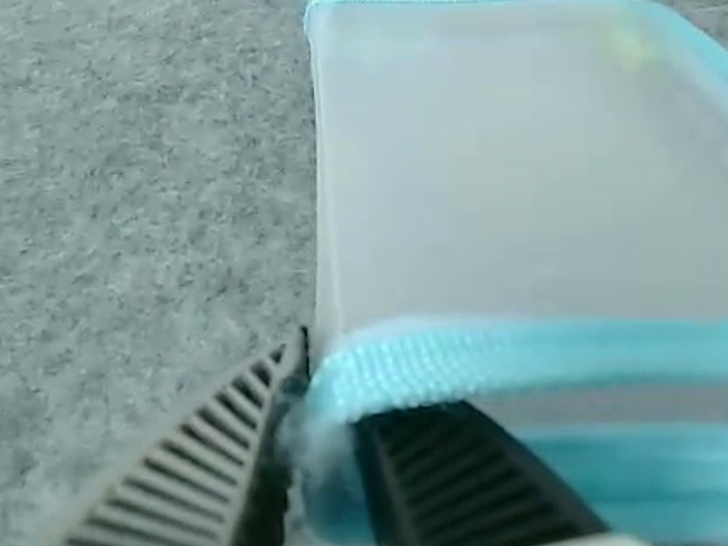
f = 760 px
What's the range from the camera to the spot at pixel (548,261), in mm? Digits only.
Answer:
181
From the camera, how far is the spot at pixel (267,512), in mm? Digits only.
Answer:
100
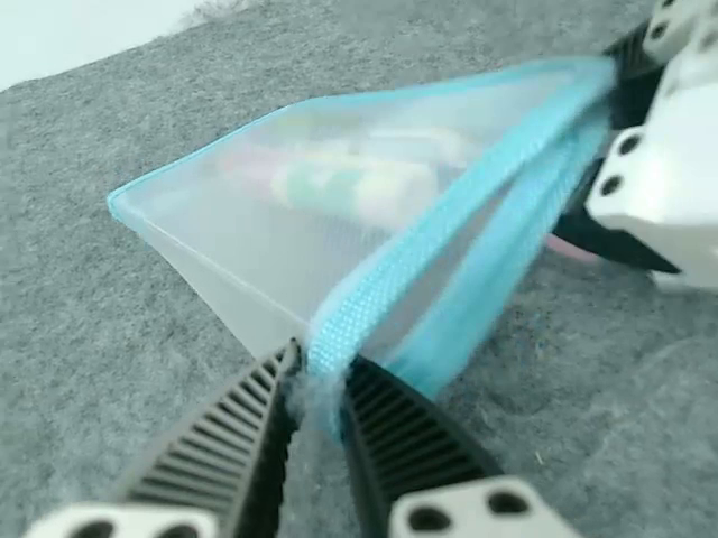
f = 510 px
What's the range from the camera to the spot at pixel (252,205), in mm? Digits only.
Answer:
244
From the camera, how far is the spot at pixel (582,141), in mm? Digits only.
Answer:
146
